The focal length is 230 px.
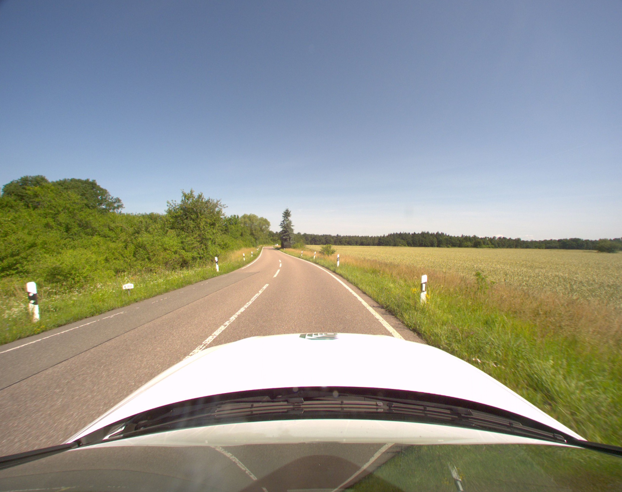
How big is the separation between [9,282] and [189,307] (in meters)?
7.29

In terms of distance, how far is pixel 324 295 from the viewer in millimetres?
7225

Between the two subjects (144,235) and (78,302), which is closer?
(78,302)

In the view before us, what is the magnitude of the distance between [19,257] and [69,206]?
61.8 ft

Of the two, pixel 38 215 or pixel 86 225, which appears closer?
pixel 38 215

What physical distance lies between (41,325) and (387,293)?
7.74 meters

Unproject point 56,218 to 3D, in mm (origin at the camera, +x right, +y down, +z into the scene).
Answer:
(-26460, -2592, 23827)

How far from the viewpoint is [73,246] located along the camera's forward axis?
43.6 ft

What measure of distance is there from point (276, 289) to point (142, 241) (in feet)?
37.6

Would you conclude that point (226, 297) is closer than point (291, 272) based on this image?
Yes

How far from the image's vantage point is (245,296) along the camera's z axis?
750 cm

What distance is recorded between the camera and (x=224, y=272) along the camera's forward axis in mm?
14482

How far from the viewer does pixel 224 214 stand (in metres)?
24.6

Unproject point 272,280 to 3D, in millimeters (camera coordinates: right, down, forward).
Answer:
(-1979, 1645, 10846)

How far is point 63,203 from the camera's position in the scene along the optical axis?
23939 mm

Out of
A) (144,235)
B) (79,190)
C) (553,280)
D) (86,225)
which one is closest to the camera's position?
(553,280)

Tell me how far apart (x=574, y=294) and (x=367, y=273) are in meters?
8.03

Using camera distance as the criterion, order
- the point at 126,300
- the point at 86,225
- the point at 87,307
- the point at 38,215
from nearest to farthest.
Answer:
1. the point at 87,307
2. the point at 126,300
3. the point at 38,215
4. the point at 86,225

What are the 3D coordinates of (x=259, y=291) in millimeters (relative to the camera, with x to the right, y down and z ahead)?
(-1982, 1610, 8190)

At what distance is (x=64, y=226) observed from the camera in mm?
22401

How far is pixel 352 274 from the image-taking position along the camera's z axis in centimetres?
1129

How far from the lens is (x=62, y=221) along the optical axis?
22340 mm

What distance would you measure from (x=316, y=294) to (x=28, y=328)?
20.9ft
